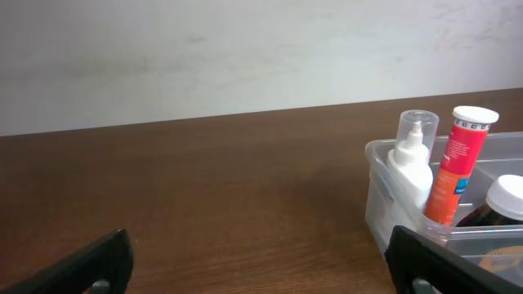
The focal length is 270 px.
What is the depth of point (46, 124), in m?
0.591
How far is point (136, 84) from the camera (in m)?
0.573
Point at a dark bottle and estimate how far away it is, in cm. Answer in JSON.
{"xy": [500, 212], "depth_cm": 19.7}
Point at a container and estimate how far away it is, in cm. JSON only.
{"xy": [471, 241], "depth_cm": 18.9}
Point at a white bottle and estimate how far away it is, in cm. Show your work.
Position in the image: (407, 158)
Opposite edges: (402, 140), (423, 208)
Size in pixels = sqrt((423 - 402)^2 + (208 - 140)^2) = 71 px
Actual size ≈ 6.5 cm
Depth = focal length * actual size / size in pixels = 270 * 6.5 / 71 = 24.7 cm
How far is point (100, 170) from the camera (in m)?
0.447
